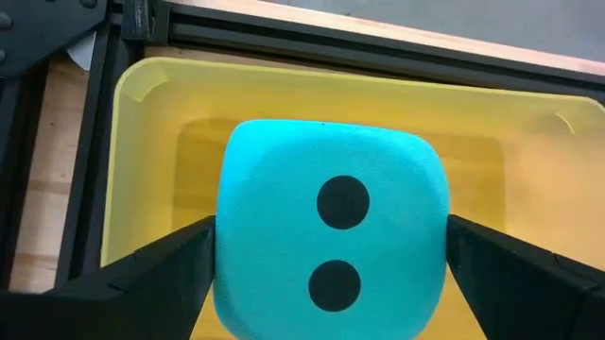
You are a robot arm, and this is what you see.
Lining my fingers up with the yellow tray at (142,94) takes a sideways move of 8.9 centimetres to the left.
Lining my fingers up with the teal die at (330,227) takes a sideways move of 0.2 centimetres to the left.
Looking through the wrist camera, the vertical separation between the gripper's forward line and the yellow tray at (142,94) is 4.0 centimetres up.
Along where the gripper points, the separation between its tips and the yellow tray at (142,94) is 5.4 centimetres.
